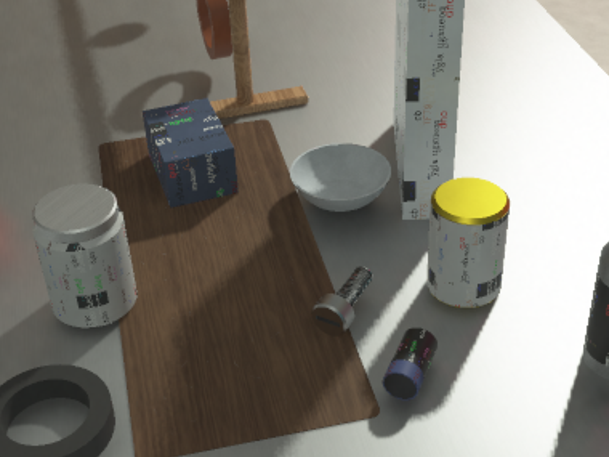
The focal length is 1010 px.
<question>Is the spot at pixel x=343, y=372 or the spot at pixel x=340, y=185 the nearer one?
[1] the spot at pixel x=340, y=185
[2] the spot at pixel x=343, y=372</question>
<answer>[2] the spot at pixel x=343, y=372</answer>
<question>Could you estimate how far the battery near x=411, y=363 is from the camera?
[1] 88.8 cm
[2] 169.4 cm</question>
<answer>[1] 88.8 cm</answer>
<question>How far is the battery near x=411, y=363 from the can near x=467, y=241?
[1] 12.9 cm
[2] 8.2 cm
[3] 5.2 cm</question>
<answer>[1] 12.9 cm</answer>
